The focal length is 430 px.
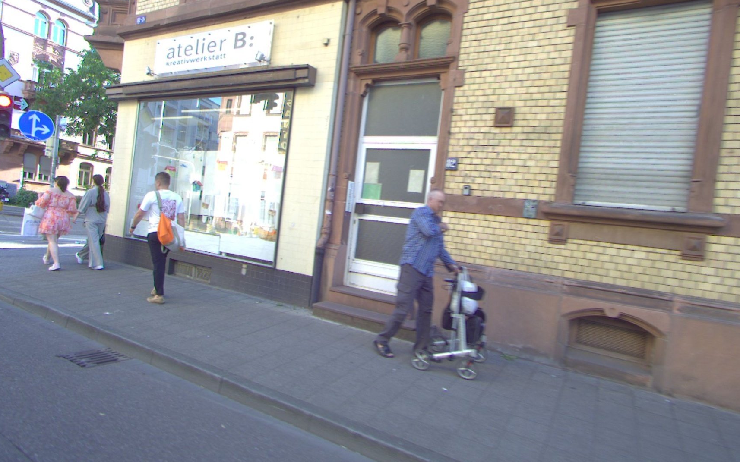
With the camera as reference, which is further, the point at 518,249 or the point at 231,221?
the point at 231,221

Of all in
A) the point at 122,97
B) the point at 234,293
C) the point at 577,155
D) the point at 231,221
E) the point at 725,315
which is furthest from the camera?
the point at 122,97

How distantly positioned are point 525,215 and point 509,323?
4.02 feet

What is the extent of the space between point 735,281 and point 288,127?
615 centimetres

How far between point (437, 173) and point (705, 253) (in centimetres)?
292

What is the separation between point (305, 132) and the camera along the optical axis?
21.0ft

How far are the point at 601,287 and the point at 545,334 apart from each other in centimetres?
77

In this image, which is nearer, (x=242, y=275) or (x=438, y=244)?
(x=438, y=244)

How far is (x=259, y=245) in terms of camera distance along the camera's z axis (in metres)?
6.83

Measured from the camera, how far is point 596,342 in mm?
4722

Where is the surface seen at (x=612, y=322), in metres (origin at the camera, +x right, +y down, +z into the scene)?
(2.66, 0.97, 4.69)

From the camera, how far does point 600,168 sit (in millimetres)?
4833

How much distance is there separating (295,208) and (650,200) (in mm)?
4532

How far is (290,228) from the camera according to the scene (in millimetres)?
6498

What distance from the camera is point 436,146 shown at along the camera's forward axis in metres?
5.83

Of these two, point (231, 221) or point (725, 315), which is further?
point (231, 221)

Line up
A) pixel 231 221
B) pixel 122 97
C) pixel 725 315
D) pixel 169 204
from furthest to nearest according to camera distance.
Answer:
pixel 122 97, pixel 231 221, pixel 169 204, pixel 725 315

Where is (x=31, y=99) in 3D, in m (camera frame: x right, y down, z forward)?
(-25.33, -9.52, 31.70)

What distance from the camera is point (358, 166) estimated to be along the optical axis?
641 centimetres

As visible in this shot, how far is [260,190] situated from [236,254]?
4.19 ft

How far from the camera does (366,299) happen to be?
5.78m

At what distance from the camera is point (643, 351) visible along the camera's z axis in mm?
4511

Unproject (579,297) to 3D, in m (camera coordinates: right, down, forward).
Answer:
(2.25, 0.69, 4.60)
